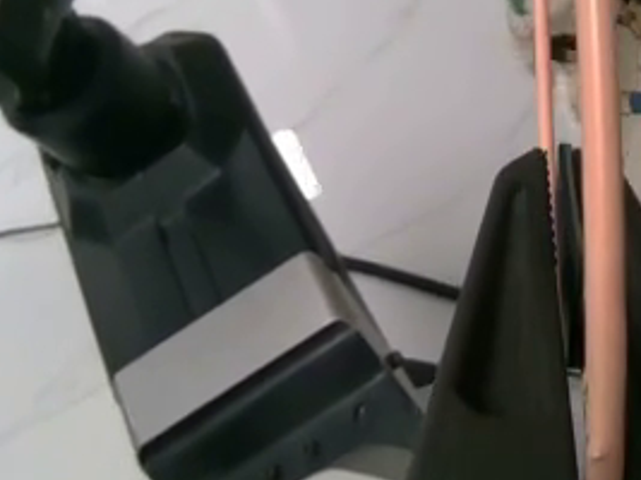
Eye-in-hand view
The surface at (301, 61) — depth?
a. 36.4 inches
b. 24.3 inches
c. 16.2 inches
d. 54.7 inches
d. 54.7 inches
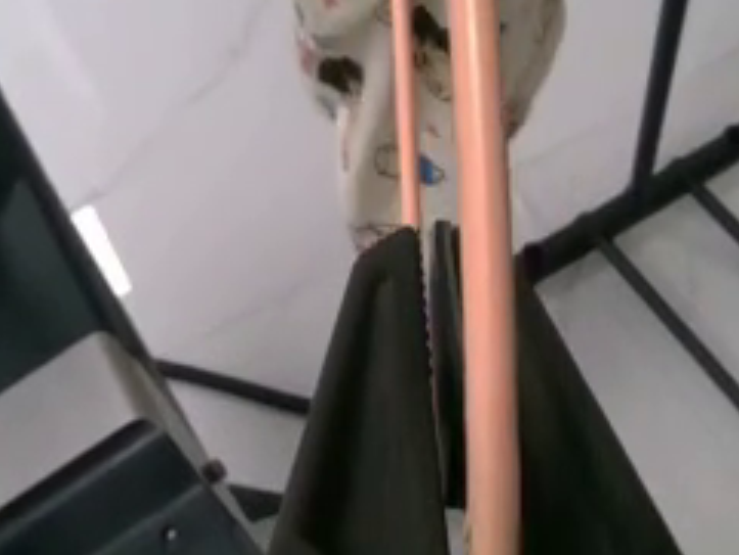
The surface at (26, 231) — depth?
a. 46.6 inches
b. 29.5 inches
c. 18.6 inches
c. 18.6 inches
